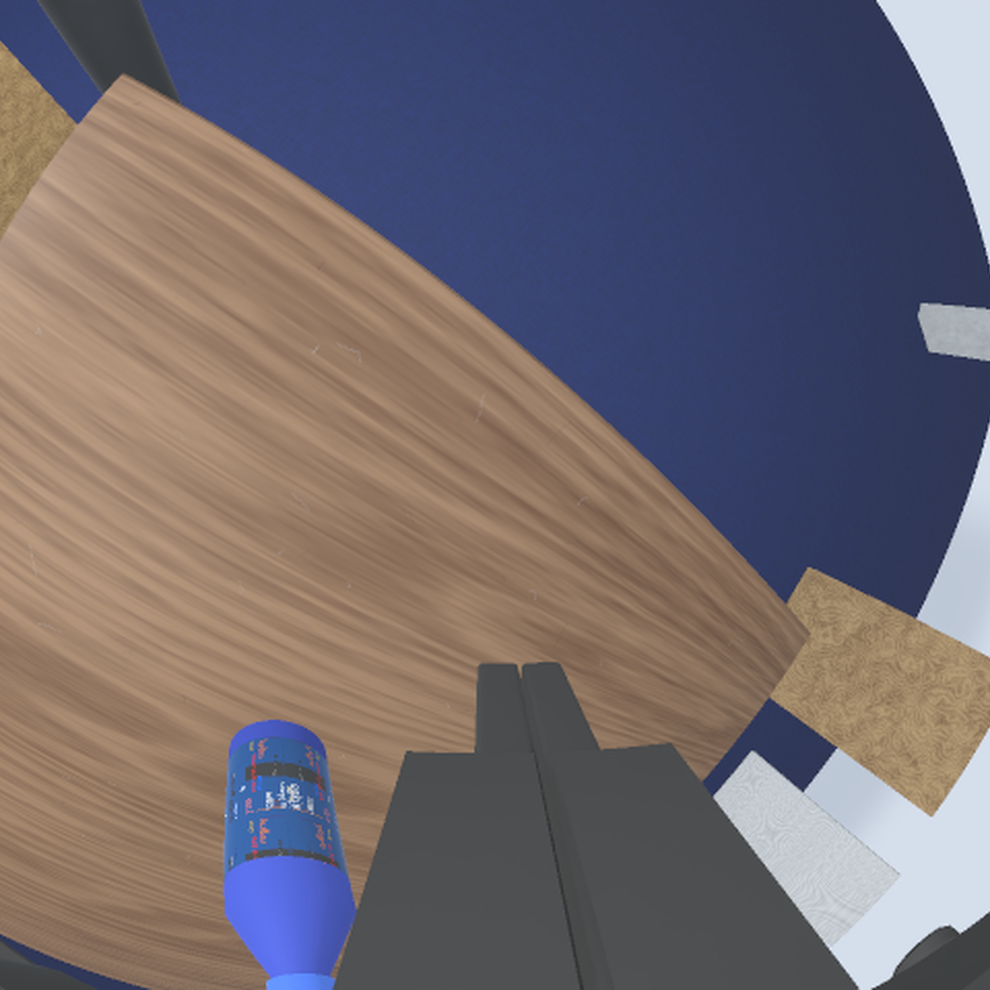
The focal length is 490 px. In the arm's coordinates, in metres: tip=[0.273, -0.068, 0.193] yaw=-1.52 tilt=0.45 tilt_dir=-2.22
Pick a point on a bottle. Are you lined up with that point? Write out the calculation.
Bottle: at (285, 854)
Going straight down, the gripper lands at: (407, 521)
Error right in the image ≈ -0.086 m
Error up in the image ≈ -0.115 m
Image right, in the arm's axes = (cos(yaw), sin(yaw)) = (cos(-1.52), sin(-1.52)) = (0.051, -0.999)
Image up, in the arm's axes = (-sin(yaw), cos(yaw)) = (0.999, 0.051)
Move = error right × image right + error up × image up = -0.086 × (0.051, -0.999) + (-0.115) × (0.999, 0.051) = (-0.119, 0.080) m
New position = tip + move = (0.273, -0.068) + (-0.119, 0.080) = (0.154, 0.012) m
Distance to move = √((-0.119)² + 0.080²) = 0.143 m
Lined up (within 0.02 m)? 0.143 ≥ 0.02, so no
